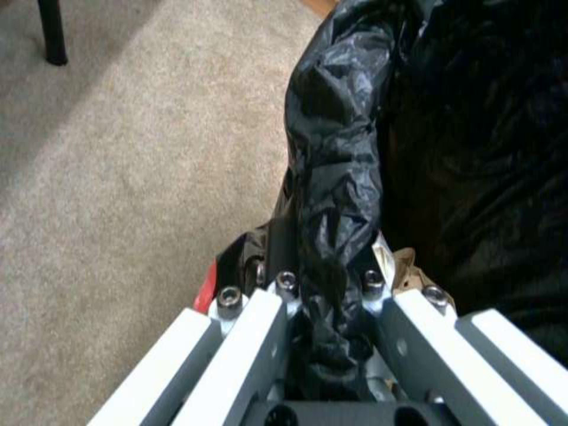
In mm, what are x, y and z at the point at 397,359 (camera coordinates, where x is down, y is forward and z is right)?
(34, 88, 35)

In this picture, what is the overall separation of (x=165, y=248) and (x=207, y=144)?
0.169 m

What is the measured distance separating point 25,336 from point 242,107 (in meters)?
0.431

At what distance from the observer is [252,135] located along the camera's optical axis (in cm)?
57.1

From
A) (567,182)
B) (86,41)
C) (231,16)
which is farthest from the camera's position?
(231,16)

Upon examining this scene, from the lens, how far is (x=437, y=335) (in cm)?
7.4

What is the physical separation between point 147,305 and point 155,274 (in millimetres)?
32

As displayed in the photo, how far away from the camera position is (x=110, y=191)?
40.1 centimetres

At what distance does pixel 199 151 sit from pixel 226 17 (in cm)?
33.3

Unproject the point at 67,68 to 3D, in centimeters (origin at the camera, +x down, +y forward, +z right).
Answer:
(-16.6, 44.4, -33.4)

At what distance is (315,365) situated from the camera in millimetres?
94

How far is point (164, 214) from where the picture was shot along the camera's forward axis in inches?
16.65

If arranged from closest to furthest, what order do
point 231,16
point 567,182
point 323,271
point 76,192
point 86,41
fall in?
point 323,271 → point 567,182 → point 76,192 → point 86,41 → point 231,16

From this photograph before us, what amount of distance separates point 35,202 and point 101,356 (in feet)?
0.551

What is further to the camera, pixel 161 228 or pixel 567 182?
pixel 161 228

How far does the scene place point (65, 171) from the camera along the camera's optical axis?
0.384 metres

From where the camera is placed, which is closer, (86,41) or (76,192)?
(76,192)

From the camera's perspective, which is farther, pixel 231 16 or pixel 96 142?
pixel 231 16

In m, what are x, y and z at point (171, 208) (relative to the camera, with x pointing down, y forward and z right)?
(-0.004, 0.432, -0.166)

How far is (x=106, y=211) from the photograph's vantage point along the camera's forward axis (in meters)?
0.388

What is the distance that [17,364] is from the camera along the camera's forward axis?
0.950ft

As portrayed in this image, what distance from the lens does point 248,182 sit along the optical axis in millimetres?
519

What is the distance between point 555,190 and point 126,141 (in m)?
0.491
